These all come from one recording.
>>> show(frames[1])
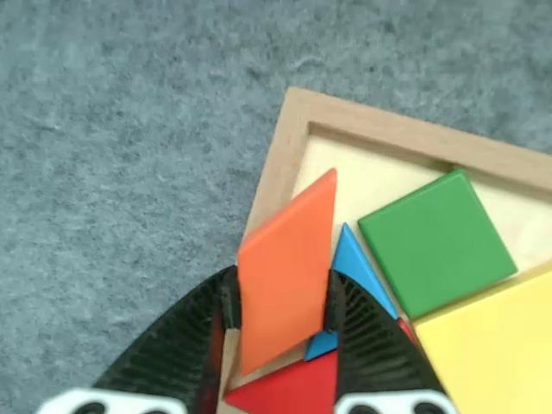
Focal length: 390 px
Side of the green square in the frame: right.
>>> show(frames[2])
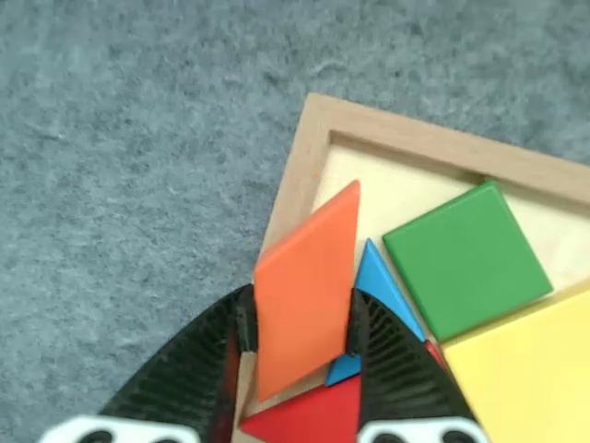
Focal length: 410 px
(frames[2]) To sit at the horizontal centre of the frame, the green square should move left.
